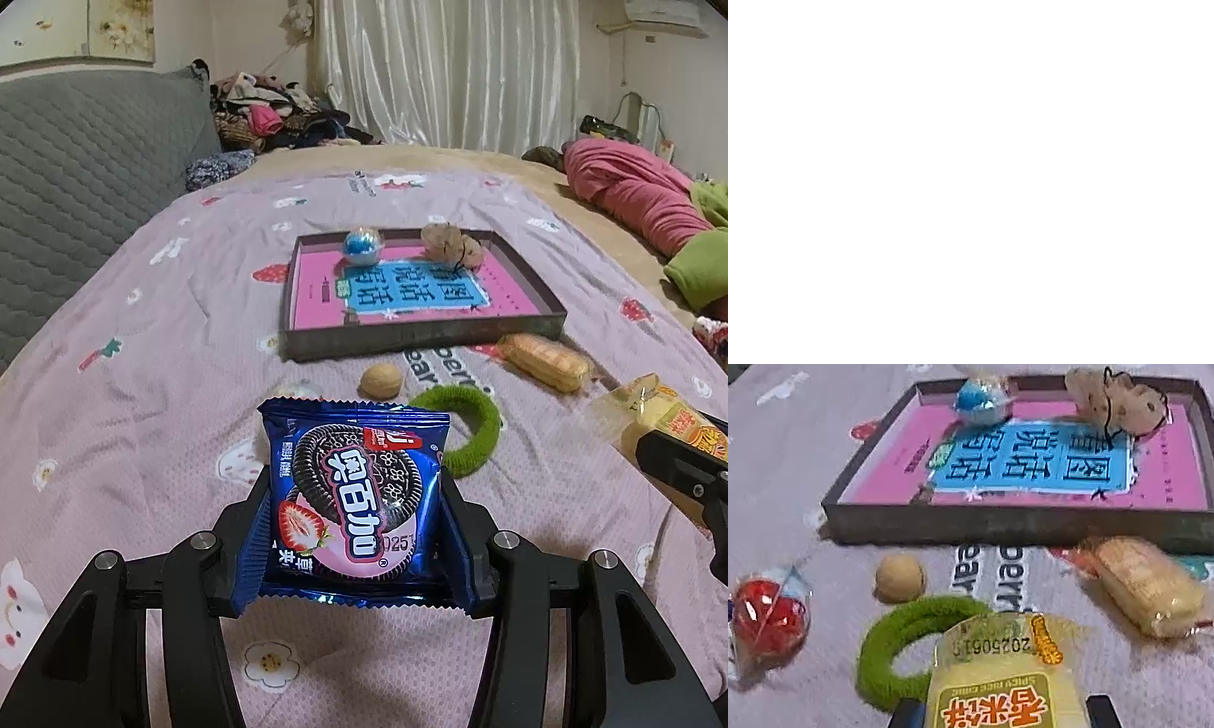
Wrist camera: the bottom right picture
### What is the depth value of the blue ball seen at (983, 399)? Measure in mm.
450 millimetres.

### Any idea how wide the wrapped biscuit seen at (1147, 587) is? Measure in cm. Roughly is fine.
4 centimetres.

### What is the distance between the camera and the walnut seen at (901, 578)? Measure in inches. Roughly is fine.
13 inches.

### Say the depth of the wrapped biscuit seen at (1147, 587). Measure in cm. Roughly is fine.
26 centimetres.

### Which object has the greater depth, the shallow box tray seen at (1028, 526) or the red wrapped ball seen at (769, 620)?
The shallow box tray.

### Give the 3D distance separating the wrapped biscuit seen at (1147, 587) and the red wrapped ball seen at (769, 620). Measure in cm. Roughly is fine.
21 centimetres.

